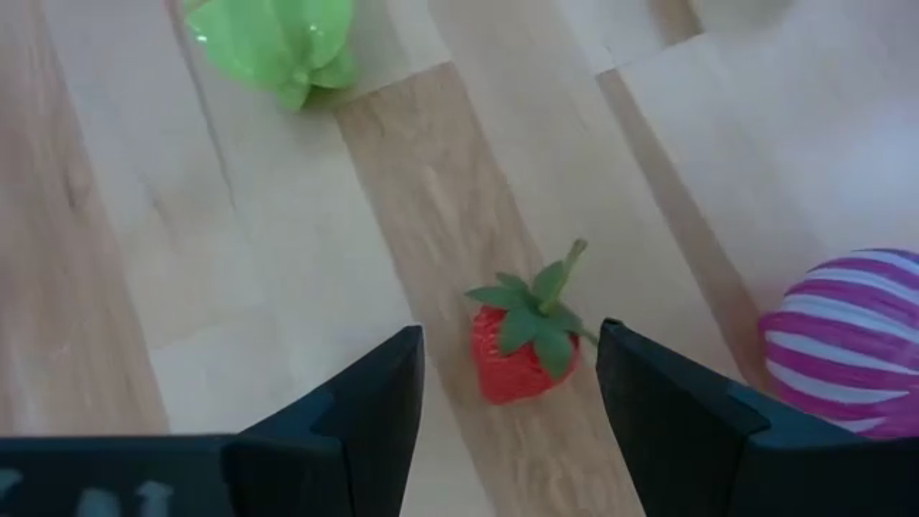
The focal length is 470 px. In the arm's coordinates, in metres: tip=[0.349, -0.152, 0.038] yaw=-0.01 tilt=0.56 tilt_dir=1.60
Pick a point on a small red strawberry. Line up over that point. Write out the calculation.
Small red strawberry: pixel (524, 345)
Where the gripper would land: (504, 346)
Error right in the image ≈ 0.006 m
Error up in the image ≈ 0.000 m
Image right, in the arm's axes = (cos(yaw), sin(yaw)) = (cos(-0.01), sin(-0.01)) = (1.000, -0.010)
Image up, in the arm's axes = (-sin(yaw), cos(yaw)) = (0.010, 1.000)
Move = error right × image right + error up × image up = 0.006 × (1.000, -0.010) + 0.000 × (0.010, 1.000) = (0.006, 0.000) m
Target = tip + move = (0.349, -0.152) + (0.006, 0.000) = (0.355, -0.152) m
Distance to move = √(0.006² + 0.000²) = 0.006 m
Lined up already (within 0.02 m)? 0.006 < 0.02, so yes
